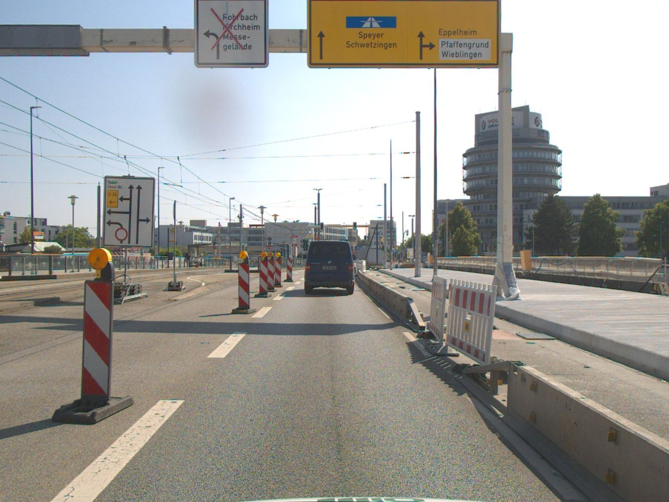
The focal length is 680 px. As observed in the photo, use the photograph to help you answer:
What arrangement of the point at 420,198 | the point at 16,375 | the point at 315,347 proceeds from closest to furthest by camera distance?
1. the point at 16,375
2. the point at 315,347
3. the point at 420,198

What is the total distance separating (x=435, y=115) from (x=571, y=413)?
102 ft

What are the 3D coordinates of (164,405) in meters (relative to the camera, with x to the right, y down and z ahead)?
(-1.66, 1.44, 6.62)

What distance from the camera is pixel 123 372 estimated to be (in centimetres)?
832

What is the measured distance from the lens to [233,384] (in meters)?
7.78

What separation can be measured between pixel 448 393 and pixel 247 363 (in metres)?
2.95

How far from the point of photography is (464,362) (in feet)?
28.4

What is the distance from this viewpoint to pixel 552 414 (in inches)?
207

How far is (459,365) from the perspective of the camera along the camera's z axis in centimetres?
875

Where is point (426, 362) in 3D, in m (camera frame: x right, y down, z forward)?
(1.27, 1.47, 9.37)

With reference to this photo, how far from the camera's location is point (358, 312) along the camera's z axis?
1703 centimetres

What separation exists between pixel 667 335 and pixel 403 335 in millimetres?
4366

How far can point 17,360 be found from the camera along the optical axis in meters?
9.05

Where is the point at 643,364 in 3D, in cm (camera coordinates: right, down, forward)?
(450, 158, 984)

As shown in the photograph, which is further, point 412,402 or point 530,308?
point 530,308

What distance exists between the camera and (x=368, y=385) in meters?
7.68

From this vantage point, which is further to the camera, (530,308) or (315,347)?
(530,308)

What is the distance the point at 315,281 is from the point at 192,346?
1361 centimetres

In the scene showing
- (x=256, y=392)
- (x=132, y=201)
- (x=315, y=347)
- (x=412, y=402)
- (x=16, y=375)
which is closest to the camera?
(x=412, y=402)

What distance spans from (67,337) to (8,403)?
5.08m

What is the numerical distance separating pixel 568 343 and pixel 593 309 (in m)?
3.96

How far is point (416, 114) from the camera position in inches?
1629
